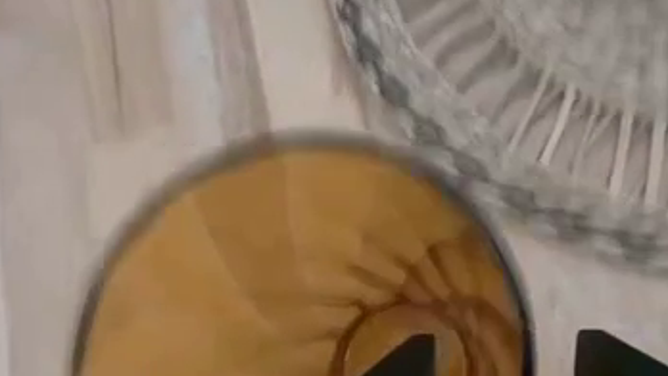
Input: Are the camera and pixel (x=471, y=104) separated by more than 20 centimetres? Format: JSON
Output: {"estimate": true}
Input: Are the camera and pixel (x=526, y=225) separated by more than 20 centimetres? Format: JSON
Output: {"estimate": true}
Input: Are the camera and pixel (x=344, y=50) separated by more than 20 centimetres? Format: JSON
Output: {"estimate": true}
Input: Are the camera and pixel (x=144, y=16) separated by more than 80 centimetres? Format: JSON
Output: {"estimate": false}
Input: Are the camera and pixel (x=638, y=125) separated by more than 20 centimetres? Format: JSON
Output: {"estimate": true}
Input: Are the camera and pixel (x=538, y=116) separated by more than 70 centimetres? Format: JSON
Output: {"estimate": false}
